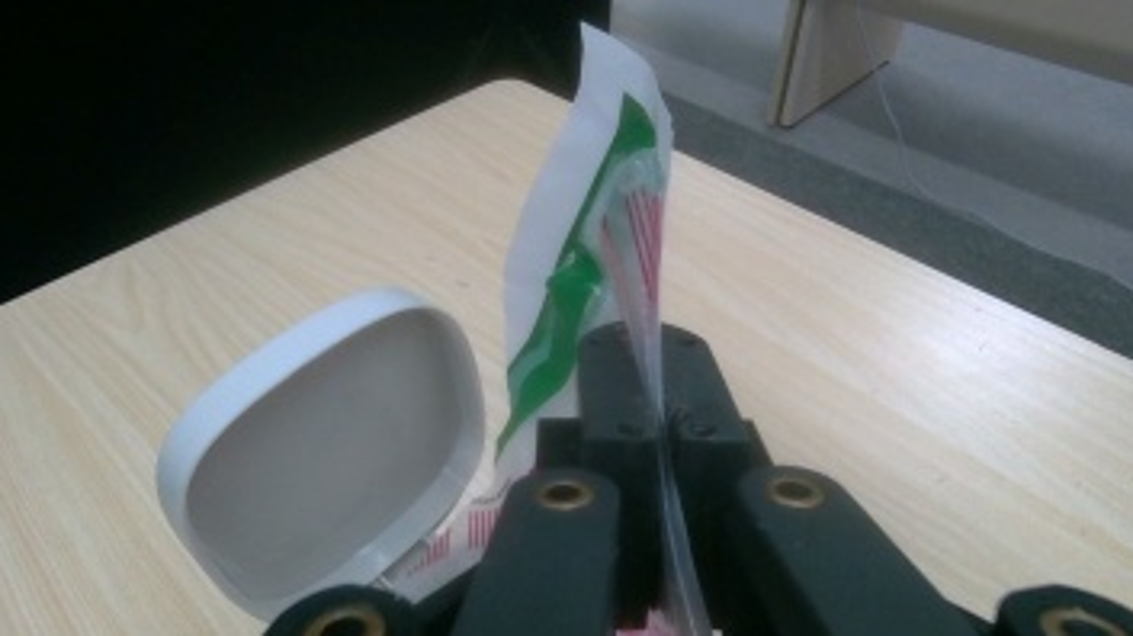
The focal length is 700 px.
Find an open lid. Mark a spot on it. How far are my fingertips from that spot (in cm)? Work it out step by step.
Where the fingertips would meet: at (624, 371), depth: about 11.2 cm
Open lid: at (322, 435), depth: about 15.5 cm
Ahead = object depth - fingertip depth = 15.5 - 11.2 = 4.3 cm
Right of the fingertips: about -6.4 cm
Down from the fingertips: about 1.7 cm
Straight-line distance = sqrt(ahead^2 + right^2 + down^2) = sqrt(4.3^2 + (-6.4)^2 + 1.7^2) = 7.9 cm
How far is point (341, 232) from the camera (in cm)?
45.5
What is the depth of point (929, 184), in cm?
156.7
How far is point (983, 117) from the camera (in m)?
1.763
